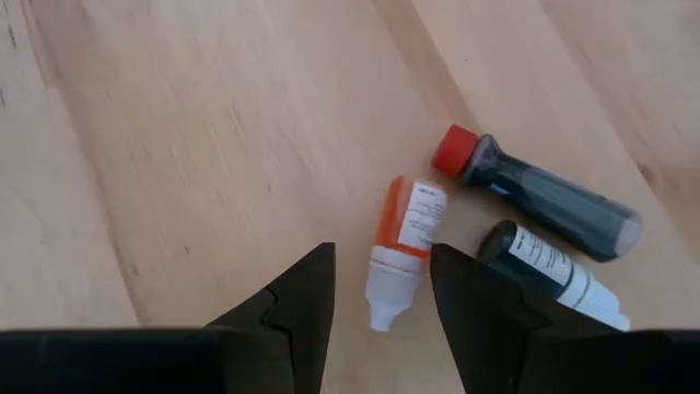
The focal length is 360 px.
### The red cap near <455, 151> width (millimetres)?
10 mm.

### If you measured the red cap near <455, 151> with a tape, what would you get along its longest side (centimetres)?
1.6 cm.

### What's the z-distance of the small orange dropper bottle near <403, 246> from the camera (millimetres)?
107 mm.

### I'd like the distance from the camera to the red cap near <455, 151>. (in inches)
4.5 in.

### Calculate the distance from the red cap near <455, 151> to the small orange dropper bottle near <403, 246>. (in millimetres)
35 mm.

